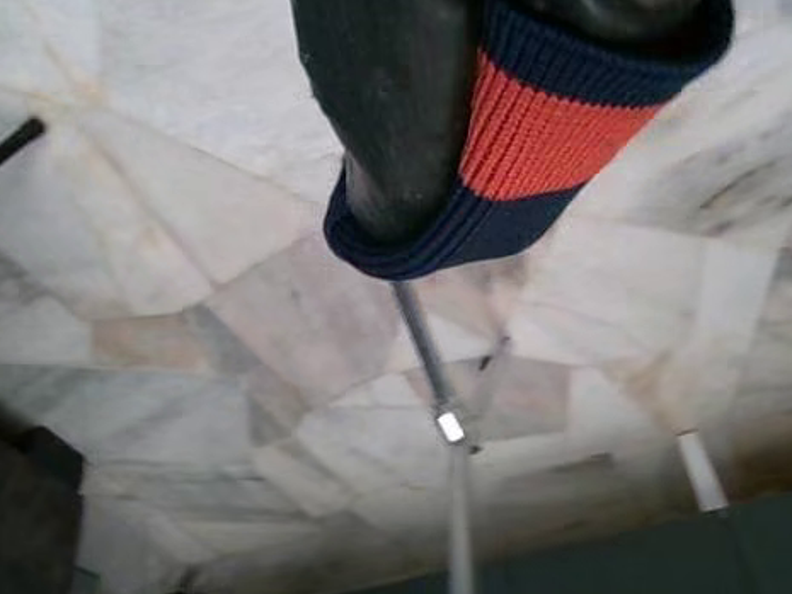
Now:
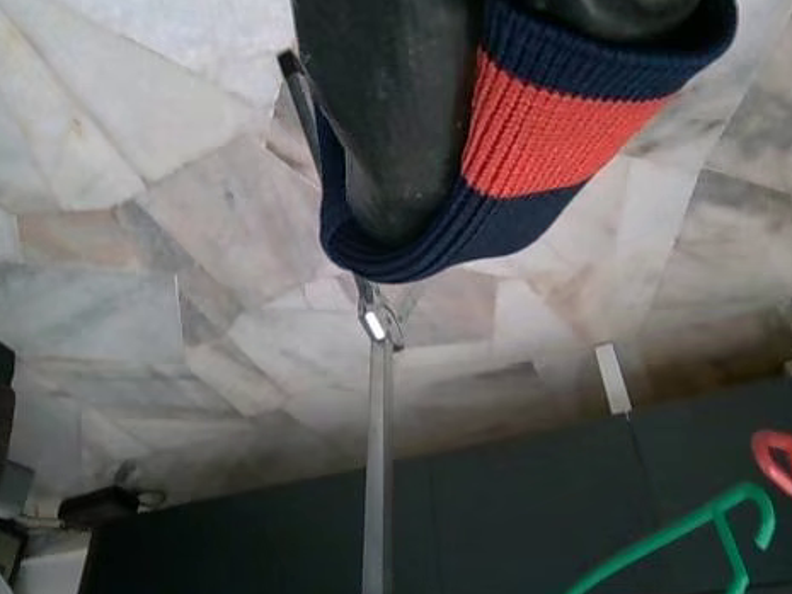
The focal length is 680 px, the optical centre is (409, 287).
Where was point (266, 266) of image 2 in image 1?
[333, 364]
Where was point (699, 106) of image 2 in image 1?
[775, 182]
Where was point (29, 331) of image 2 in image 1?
[100, 435]
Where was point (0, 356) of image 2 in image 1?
[71, 461]
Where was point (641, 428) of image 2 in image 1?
[741, 527]
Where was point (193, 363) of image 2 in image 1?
[259, 463]
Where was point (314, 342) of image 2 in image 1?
[381, 440]
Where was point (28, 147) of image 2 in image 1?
[104, 256]
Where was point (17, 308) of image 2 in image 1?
[89, 413]
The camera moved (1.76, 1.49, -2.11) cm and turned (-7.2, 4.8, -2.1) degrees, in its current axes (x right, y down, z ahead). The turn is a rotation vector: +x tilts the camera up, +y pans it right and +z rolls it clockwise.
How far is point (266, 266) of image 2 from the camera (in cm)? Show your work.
In image 1: (333, 364)
Lens distortion: small
With the camera's turn undone = (333, 364) rotated by (7.2, -4.8, 2.1) degrees = (274, 275)
Parallax in y = 275 − 266 = 9 px, too small to triangulate
Depth ≈ 114.1 cm
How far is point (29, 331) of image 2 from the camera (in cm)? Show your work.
In image 1: (100, 435)
Lens distortion: small
With the camera's turn undone = (100, 435) rotated by (7.2, -4.8, 2.1) degrees = (31, 339)
Parallax in y = 339 − 331 = 8 px, too small to triangulate
Depth ≈ 123.6 cm
